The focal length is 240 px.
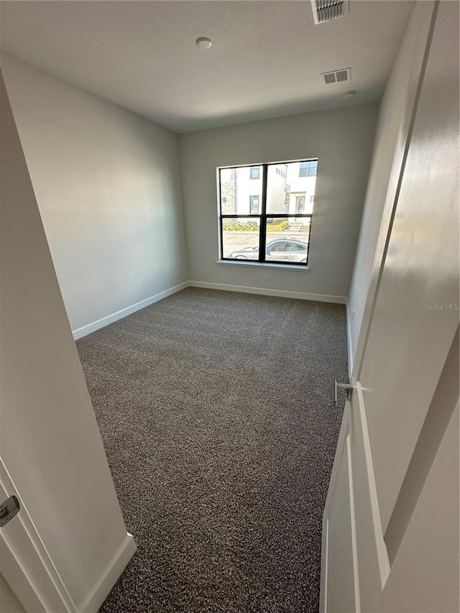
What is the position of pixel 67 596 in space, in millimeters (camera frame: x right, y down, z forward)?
(-501, 898, 752)

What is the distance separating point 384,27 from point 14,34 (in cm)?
286

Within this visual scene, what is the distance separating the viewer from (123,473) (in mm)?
1509

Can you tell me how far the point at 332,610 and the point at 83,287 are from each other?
348cm

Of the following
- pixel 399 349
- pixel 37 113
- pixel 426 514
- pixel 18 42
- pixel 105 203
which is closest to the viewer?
pixel 426 514

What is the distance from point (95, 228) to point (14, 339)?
3052 mm

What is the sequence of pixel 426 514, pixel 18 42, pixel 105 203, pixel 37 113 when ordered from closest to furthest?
pixel 426 514 < pixel 18 42 < pixel 37 113 < pixel 105 203

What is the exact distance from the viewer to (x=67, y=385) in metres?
0.76

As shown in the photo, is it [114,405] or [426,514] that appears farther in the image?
[114,405]

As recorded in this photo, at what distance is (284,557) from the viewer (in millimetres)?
1130

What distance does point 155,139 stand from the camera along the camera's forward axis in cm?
385

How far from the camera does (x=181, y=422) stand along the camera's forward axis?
73.5 inches

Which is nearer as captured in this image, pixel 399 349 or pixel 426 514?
pixel 426 514

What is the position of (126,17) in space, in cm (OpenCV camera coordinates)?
(-74, -206, 174)

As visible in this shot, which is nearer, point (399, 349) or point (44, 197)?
point (399, 349)

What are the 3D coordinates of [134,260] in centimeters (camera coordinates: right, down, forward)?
(-151, -73, 385)

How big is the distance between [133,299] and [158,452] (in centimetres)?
278

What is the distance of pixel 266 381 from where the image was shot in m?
2.31

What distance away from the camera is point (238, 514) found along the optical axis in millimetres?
1294

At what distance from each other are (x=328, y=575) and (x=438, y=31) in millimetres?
1617

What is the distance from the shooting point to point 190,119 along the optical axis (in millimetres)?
3648

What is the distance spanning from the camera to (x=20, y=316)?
61 centimetres

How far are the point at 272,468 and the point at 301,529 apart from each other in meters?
0.33
